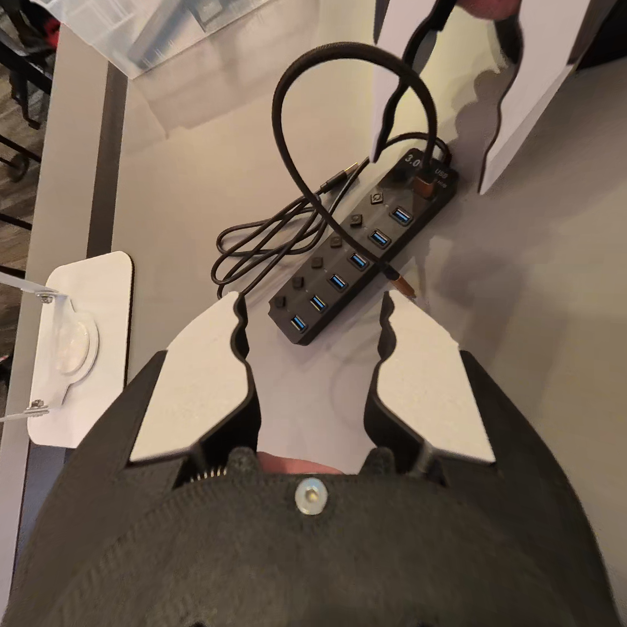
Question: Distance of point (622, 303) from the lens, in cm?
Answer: Close to 16.0 cm.

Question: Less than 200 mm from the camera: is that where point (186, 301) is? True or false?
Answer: false

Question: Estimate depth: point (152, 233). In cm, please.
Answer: 31.1 cm or so.

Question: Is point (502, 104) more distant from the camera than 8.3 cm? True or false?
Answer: true

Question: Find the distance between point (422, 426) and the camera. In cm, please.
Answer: Estimated at 6.5 cm.

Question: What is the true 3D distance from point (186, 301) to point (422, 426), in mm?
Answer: I'd say 270 mm.

